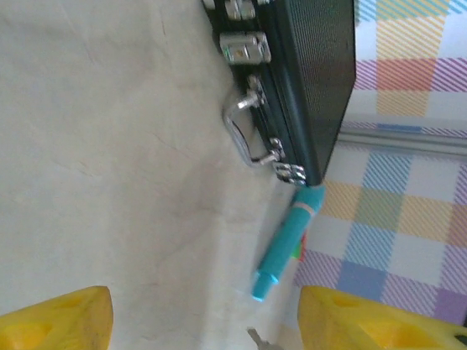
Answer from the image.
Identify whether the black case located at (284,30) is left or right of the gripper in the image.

right

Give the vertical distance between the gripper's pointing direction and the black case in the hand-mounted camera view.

up: 6 centimetres

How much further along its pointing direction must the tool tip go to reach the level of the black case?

20 centimetres

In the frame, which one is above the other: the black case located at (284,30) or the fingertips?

the black case located at (284,30)

